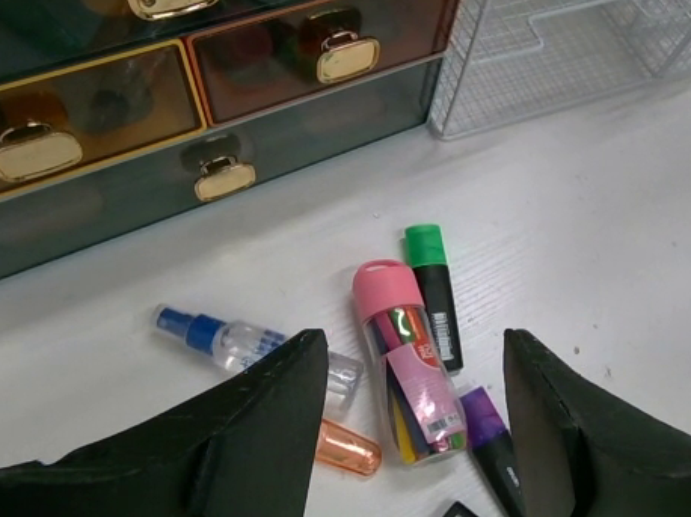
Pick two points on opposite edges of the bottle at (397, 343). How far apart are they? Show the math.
Actual size ≈ 13.0 cm
Edges: (370, 263), (437, 457)
Size in pixels = sqrt((437 - 370)^2 + (457 - 263)^2) = 205 px
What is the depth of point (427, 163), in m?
0.459
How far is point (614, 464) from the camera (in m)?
0.063
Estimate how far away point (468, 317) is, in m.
0.413
